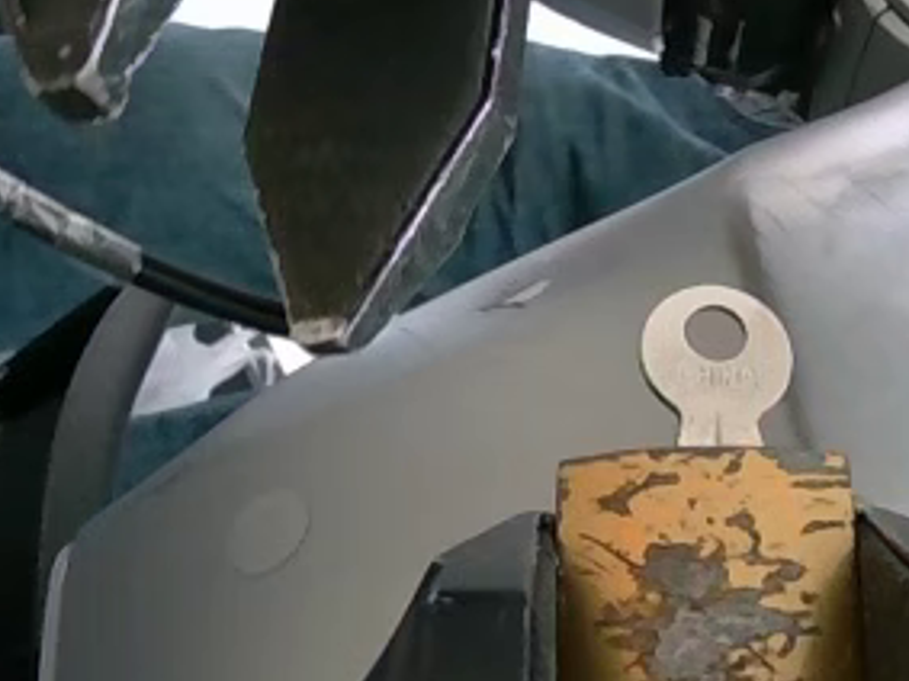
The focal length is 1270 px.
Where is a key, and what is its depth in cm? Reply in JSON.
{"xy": [714, 367], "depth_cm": 11.3}
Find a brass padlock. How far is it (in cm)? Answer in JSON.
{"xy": [708, 605], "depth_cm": 9.3}
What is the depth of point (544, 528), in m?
0.10
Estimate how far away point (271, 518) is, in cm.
23.2
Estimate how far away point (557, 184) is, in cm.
73.3
